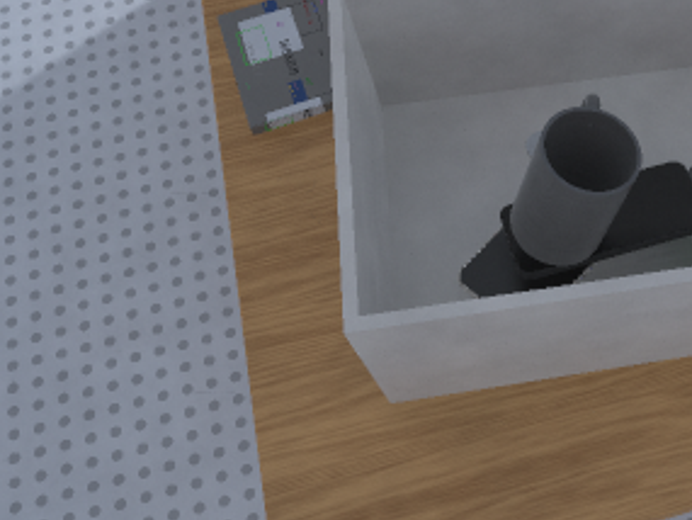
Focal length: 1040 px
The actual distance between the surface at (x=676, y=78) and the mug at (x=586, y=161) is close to 7.0 inches.
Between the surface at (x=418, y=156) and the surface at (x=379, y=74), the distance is 3.0 inches.
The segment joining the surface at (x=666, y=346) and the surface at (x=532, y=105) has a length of 9.6 inches.
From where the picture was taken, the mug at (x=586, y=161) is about 28.9 inches away.
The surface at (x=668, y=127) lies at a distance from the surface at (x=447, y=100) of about 7.4 inches.
